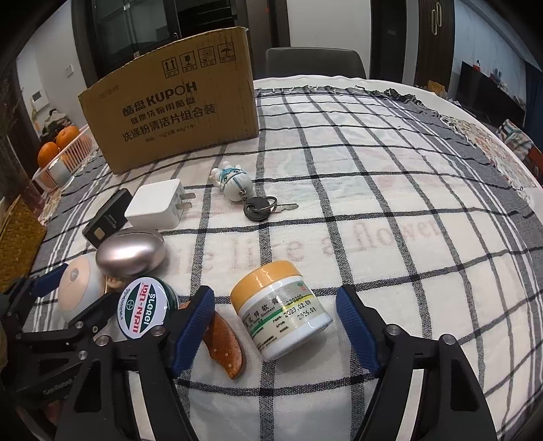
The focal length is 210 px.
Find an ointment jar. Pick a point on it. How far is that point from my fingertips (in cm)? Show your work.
Where the fingertips would meet: pixel (276, 291), depth ≈ 12.9 cm
Ointment jar: pixel (282, 308), depth ≈ 8.5 cm
Forward = object depth - fingertip depth = 8.5 - 12.9 = -4.4 cm
Right of the fingertips ≈ 0.2 cm
Down from the fingertips ≈ -0.5 cm
Distance = √(forward² + right² + down²) = √((-4.4)² + 0.2² + (-0.5)²) = 4.4 cm
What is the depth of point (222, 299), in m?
0.129
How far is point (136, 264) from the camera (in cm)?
12.2
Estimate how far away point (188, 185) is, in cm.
20.5
